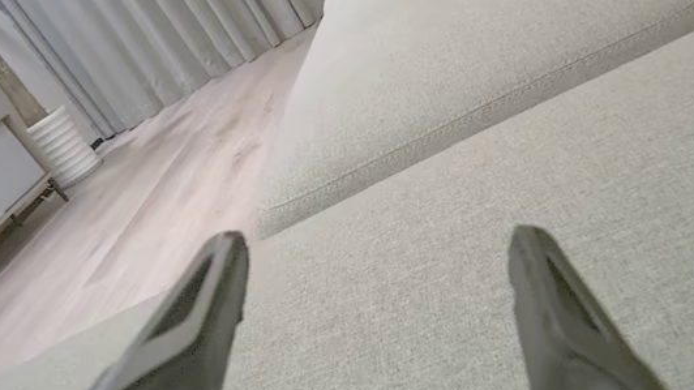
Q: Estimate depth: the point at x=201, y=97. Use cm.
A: Maybe 369.2 centimeters.
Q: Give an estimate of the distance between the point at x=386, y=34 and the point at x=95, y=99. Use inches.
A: Around 145.1 inches, point to point.
